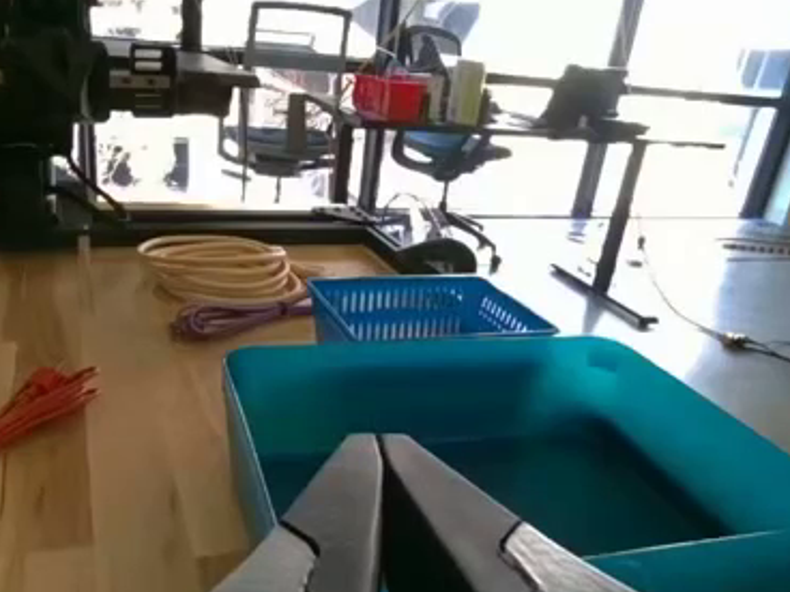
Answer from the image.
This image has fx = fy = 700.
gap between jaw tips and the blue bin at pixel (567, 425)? Roughly 34 centimetres.
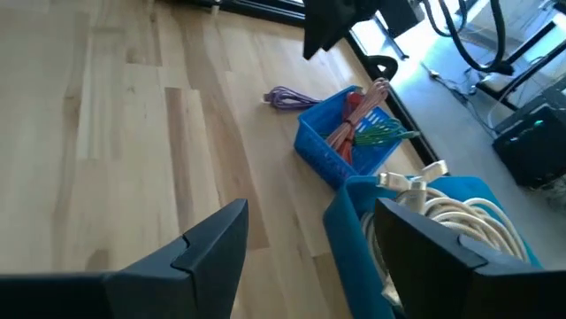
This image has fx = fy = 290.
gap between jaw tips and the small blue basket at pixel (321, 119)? Roughly 30 centimetres.
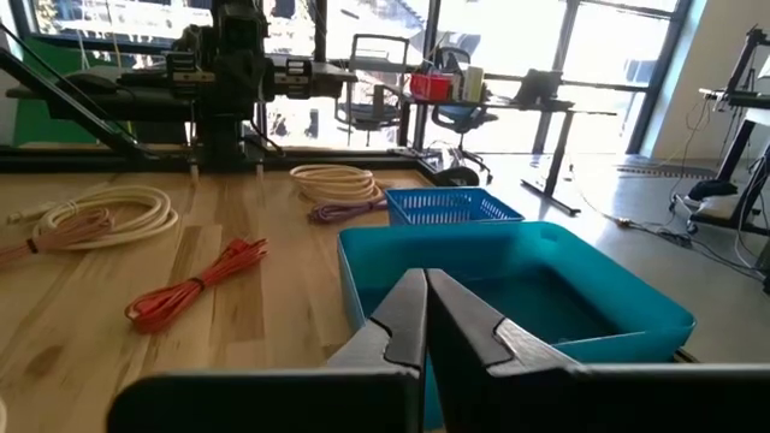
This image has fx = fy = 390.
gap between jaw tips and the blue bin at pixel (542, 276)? Roughly 35 centimetres.
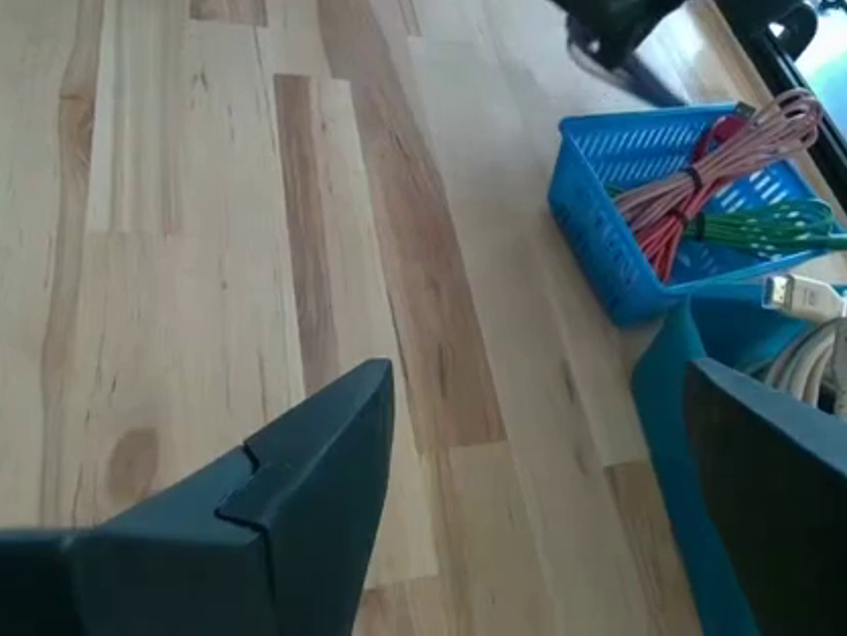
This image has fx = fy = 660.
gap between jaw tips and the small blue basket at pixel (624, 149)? Roughly 30 centimetres.
